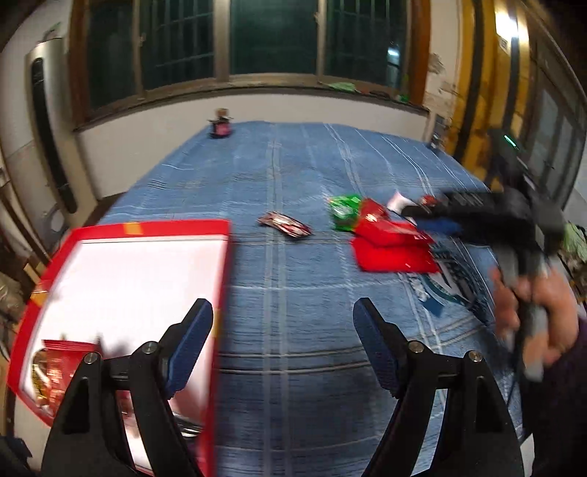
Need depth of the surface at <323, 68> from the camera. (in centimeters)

112.3

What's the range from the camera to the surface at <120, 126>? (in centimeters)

119.4

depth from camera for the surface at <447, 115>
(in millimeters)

1097

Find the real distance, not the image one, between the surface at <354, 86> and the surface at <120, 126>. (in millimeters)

1661

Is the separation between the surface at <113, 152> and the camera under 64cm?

no

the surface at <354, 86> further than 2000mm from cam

no

